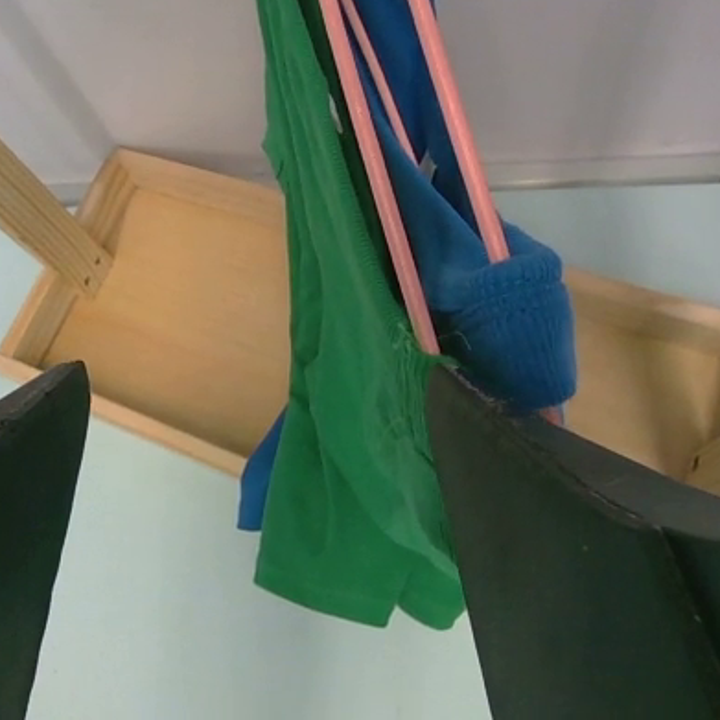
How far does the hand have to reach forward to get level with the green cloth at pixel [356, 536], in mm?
83

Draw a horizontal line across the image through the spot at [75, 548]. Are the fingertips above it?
yes

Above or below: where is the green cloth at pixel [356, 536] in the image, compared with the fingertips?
below

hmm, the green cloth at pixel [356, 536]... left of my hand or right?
right

